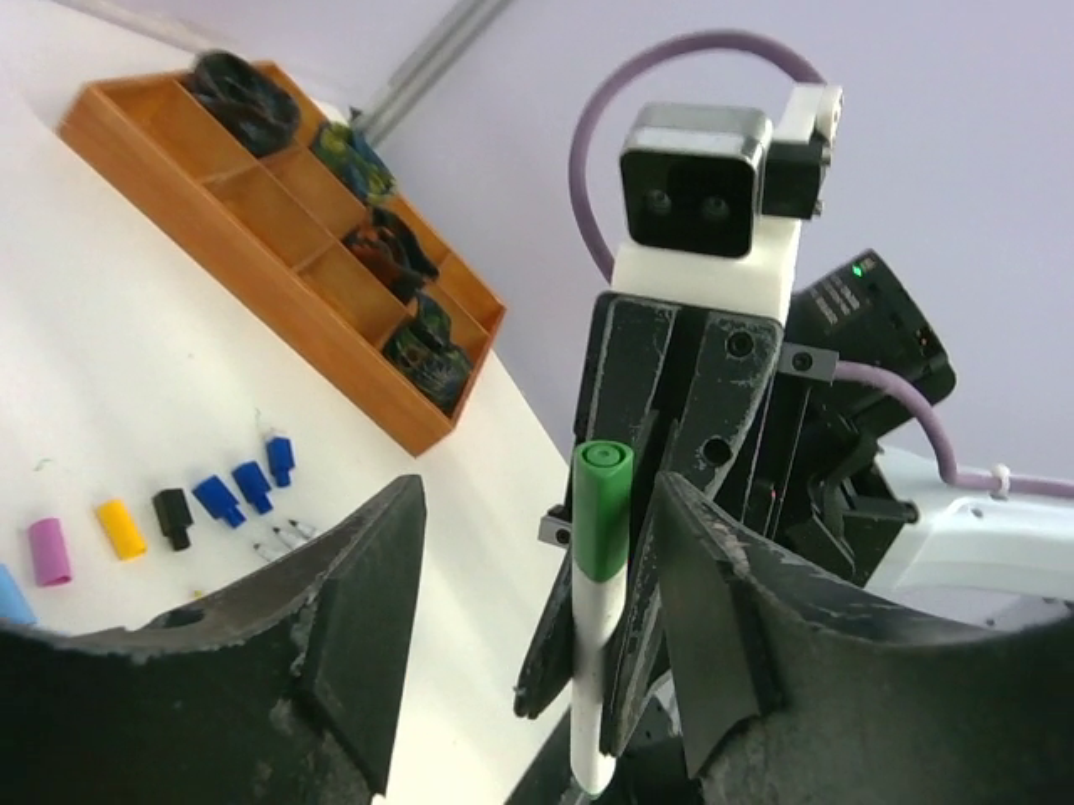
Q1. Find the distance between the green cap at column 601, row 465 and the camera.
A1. 132 millimeters

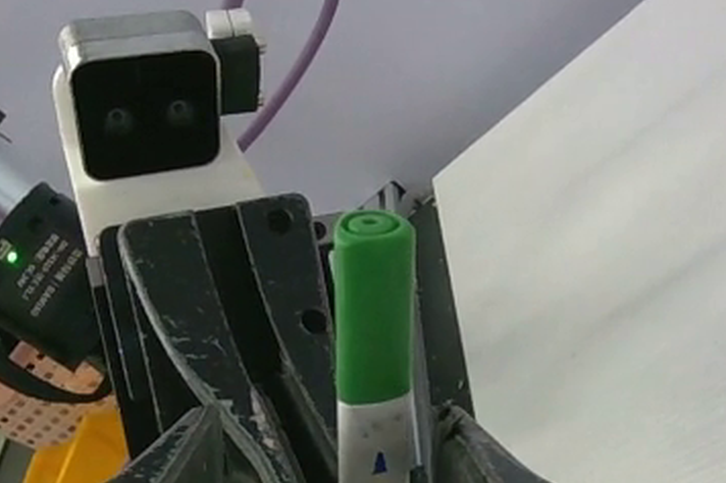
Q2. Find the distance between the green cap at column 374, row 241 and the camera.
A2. 113 millimeters

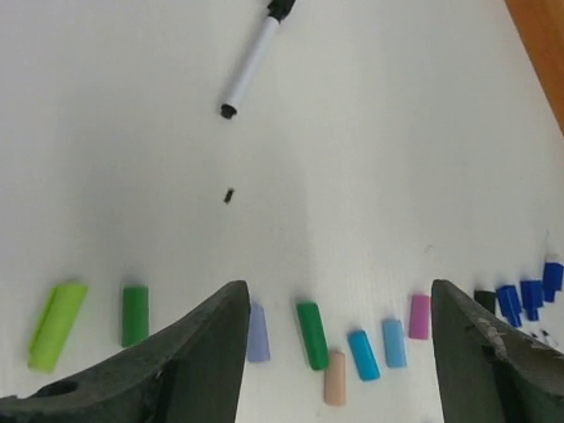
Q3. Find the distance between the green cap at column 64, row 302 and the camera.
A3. 227 millimeters

